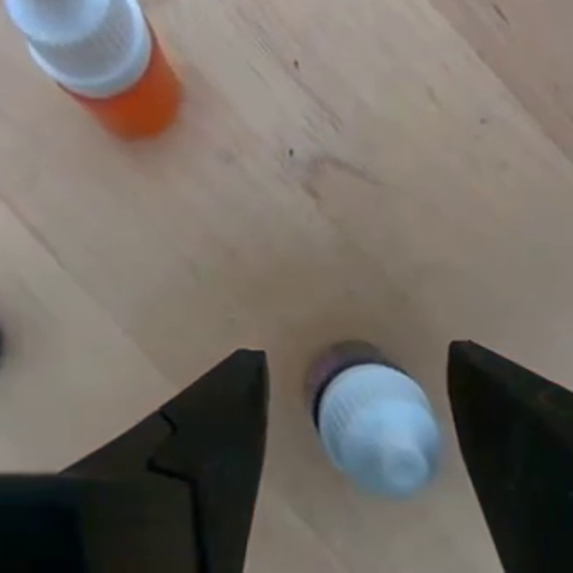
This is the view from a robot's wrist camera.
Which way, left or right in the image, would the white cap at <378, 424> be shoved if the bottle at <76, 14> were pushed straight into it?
Right.
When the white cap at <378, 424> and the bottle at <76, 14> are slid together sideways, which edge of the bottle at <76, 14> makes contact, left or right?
Right.
